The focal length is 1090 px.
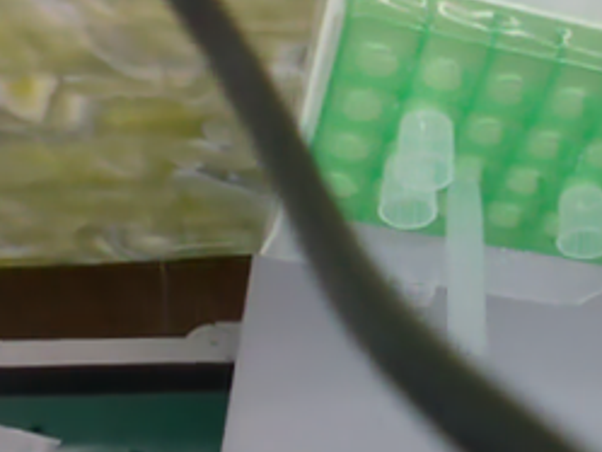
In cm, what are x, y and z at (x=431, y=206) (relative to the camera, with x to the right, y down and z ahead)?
(3.4, -0.5, 28.4)

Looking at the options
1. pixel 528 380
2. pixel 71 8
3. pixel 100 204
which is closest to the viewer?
pixel 71 8

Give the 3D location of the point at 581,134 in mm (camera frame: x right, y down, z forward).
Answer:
(72, -24, 277)

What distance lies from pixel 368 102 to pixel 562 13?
5.2 cm

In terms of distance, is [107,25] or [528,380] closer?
[107,25]

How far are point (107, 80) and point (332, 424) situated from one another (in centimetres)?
26.2

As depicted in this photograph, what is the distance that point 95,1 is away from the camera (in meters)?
0.444

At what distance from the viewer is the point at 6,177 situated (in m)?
0.547

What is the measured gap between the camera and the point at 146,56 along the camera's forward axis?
18.36 inches

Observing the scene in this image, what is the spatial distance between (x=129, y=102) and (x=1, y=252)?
0.492 ft

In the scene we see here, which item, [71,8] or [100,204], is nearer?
[71,8]

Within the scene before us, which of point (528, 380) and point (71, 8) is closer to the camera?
point (71, 8)

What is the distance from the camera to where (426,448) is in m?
0.632

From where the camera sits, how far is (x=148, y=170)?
53.1cm

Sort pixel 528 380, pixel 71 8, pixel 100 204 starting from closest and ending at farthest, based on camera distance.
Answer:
pixel 71 8, pixel 100 204, pixel 528 380

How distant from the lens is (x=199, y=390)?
3.136 ft

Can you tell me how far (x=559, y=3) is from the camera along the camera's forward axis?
0.259 meters

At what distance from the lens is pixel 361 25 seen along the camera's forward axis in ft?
0.832

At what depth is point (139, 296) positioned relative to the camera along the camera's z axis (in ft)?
6.411

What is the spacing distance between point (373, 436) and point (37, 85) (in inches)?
11.01

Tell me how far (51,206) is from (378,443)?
22.5 centimetres

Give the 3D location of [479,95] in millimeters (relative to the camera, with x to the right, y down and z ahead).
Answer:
(44, -32, 267)

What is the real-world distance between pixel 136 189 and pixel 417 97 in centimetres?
29.5
